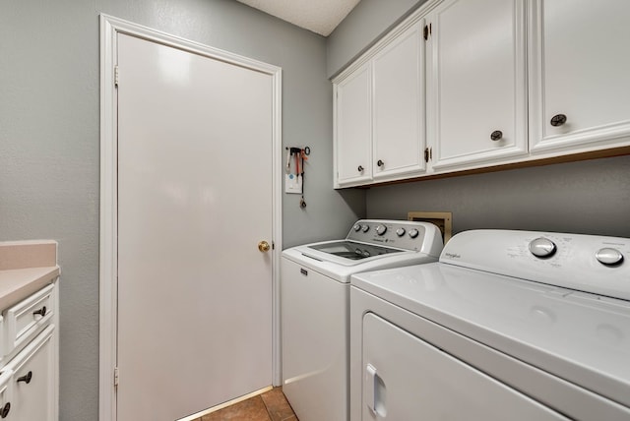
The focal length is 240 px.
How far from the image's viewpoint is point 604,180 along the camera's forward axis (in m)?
0.94

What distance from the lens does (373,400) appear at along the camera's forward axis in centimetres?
83

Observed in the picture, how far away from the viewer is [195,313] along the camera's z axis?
1428mm

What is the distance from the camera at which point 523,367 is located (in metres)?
0.48

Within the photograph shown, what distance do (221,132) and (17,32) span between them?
36.3 inches

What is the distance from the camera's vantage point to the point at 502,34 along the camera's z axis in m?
0.93

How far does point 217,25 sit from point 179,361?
6.70ft

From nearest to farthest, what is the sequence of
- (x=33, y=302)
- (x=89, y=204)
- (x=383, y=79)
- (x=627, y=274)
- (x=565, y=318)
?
(x=565, y=318) → (x=627, y=274) → (x=33, y=302) → (x=89, y=204) → (x=383, y=79)

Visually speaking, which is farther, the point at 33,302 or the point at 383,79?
the point at 383,79

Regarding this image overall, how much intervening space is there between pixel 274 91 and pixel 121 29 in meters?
0.85

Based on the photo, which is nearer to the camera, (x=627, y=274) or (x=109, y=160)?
(x=627, y=274)

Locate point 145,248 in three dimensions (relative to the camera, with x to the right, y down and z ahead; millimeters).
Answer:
(-927, 207, 1312)

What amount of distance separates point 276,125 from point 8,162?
1.31 meters

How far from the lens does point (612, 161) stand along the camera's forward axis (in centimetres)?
92

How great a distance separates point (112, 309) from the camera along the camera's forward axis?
1.23m

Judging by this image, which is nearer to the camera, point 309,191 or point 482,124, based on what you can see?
point 482,124

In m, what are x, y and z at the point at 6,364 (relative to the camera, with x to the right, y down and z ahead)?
(-0.97, 0.48, 0.75)

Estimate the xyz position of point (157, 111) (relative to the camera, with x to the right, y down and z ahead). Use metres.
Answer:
(-0.87, -0.55, 1.34)

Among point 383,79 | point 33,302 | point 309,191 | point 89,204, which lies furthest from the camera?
point 309,191

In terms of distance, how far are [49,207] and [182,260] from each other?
0.63m

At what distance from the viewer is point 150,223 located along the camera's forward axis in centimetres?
132

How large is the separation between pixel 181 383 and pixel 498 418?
5.10 feet

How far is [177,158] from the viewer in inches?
54.6
